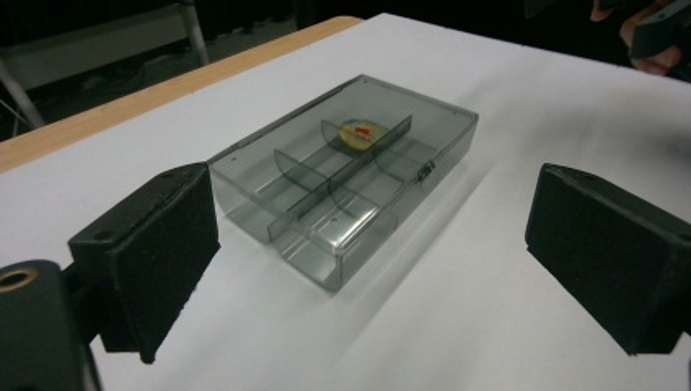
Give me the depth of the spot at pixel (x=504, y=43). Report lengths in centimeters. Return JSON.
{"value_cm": 53.7}
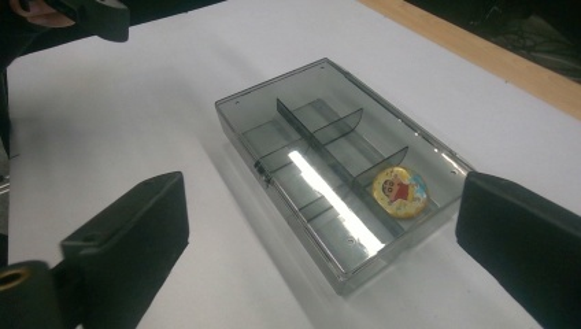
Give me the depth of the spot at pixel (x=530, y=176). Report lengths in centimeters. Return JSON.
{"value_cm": 25.9}
